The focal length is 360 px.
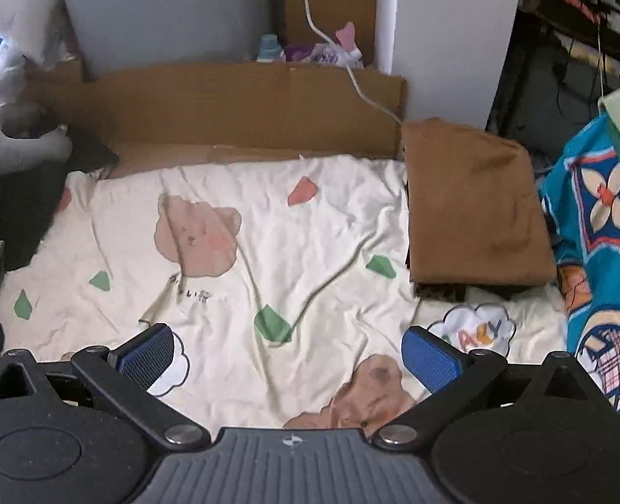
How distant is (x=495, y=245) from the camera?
575mm

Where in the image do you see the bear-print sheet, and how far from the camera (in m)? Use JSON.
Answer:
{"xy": [297, 252], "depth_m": 0.684}

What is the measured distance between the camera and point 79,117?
2.803 feet

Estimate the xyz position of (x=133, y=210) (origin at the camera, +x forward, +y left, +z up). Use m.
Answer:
(0.747, 0.394, 0.092)

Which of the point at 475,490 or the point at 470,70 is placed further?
the point at 470,70

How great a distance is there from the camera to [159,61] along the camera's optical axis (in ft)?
2.526

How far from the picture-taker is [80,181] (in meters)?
0.759

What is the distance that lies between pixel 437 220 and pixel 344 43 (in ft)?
1.591

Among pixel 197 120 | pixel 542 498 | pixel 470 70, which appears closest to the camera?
pixel 542 498

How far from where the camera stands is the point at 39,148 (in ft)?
2.286

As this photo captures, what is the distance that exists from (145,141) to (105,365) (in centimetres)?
101.0

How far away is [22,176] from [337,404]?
85.4 centimetres

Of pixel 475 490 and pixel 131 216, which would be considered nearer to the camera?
pixel 475 490

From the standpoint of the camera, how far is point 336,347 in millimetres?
572

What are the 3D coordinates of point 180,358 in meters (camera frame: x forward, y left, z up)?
(0.563, 0.214, -0.178)

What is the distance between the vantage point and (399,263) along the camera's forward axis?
0.663 meters

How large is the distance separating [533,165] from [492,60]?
0.394 meters

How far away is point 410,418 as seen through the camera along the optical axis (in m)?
0.066
